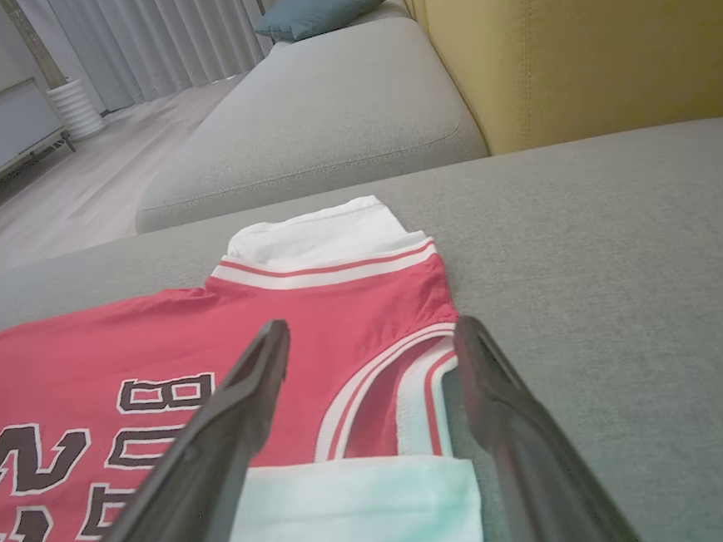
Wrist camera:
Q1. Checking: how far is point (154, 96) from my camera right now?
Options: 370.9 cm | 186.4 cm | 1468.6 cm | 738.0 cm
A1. 370.9 cm

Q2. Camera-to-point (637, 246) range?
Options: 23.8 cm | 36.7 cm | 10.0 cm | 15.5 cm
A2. 23.8 cm

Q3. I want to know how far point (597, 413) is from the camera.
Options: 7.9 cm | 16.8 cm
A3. 16.8 cm

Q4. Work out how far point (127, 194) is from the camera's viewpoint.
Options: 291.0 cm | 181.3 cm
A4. 181.3 cm

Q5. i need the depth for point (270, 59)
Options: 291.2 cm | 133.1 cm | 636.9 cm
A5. 133.1 cm

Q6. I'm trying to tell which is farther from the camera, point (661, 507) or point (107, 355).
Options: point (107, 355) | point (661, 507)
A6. point (107, 355)

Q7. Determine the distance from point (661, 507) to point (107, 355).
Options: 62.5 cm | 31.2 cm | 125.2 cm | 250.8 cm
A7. 31.2 cm

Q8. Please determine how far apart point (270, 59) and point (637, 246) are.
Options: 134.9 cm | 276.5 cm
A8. 134.9 cm

